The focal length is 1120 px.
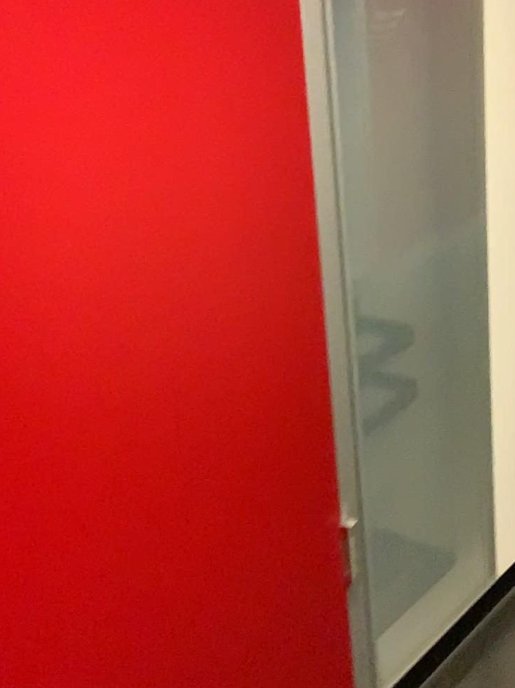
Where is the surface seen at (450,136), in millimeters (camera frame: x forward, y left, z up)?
(2034, -354, 379)

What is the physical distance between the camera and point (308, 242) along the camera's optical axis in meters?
1.72

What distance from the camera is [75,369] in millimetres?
1371

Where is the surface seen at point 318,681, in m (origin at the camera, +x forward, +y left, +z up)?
(1.94, -0.11, -0.58)

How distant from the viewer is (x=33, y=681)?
1406 millimetres

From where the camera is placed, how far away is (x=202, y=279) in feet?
5.01

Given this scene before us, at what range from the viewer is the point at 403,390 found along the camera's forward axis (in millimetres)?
2028

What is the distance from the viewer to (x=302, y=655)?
74.5 inches

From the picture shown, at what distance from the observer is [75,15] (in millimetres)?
1287

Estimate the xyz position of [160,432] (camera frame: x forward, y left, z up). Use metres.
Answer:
(1.51, 0.13, -0.12)

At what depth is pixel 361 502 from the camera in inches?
77.0

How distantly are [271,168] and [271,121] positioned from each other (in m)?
0.07

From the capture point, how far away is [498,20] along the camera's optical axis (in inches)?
80.7
